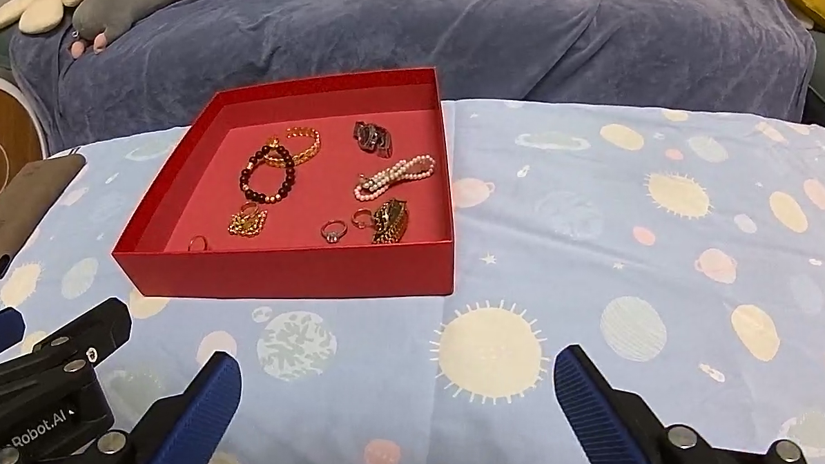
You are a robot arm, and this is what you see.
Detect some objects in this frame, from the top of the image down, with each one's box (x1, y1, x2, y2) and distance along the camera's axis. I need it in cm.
- red box: [113, 68, 454, 299], 33.0 cm
- white pearl bracelet: [353, 154, 436, 202], 34.9 cm
- silver ring: [320, 220, 348, 244], 32.3 cm

